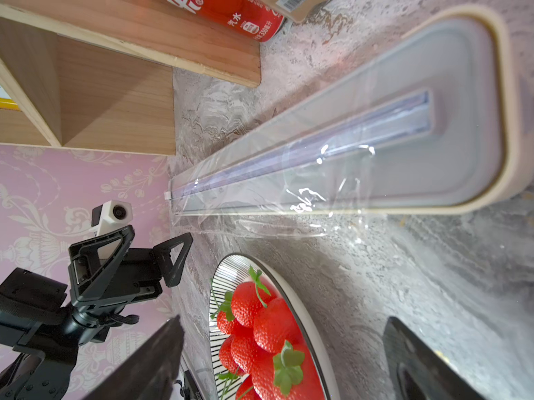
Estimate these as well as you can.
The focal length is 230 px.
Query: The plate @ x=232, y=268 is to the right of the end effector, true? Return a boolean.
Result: false
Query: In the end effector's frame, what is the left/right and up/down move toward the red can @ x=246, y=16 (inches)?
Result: 1 in left and 5 in up
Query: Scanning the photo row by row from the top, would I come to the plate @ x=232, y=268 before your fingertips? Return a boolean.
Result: true
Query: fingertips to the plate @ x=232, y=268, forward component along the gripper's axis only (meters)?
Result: 0.12 m
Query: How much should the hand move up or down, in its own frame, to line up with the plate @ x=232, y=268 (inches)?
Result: 3 in down
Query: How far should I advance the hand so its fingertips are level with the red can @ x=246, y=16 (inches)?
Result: 7 in
